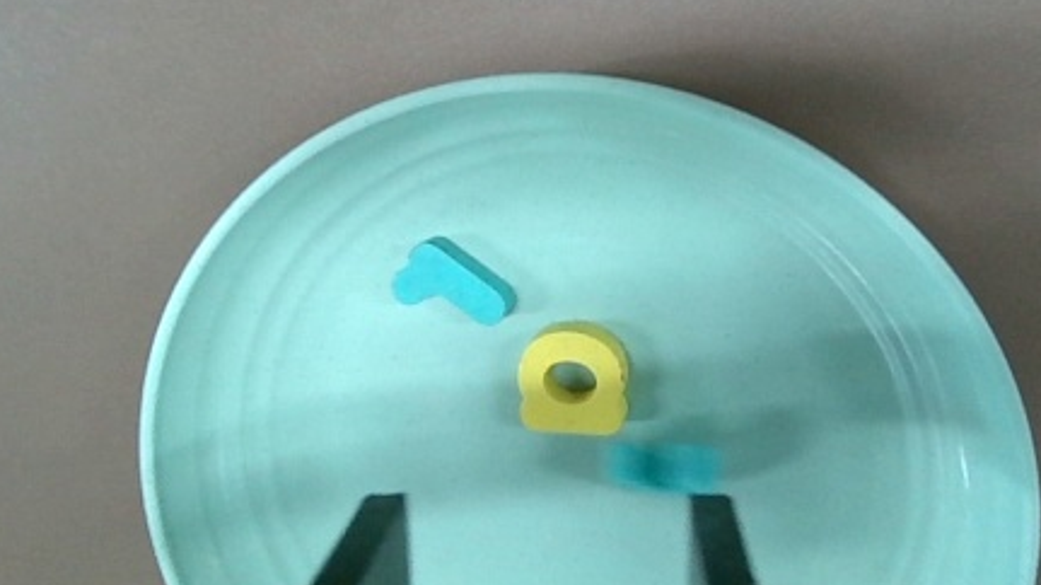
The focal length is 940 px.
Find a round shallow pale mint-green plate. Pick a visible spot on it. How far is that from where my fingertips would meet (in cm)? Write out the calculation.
Where the fingertips would meet: pixel (545, 543), depth ≈ 16.4 cm
Round shallow pale mint-green plate: pixel (803, 337), depth ≈ 20.3 cm
Forward = object depth − fingertip depth = 20.3 − 16.4 = 3.9 cm
Right of the fingertips ≈ 5.3 cm
Down from the fingertips ≈ -3.0 cm
Straight-line distance = √(forward² + right² + down²) = √(3.9² + 5.3² + (-3.0)²) = 7.2 cm
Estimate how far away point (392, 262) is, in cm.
21.0
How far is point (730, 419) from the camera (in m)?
0.211
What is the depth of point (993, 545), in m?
0.194
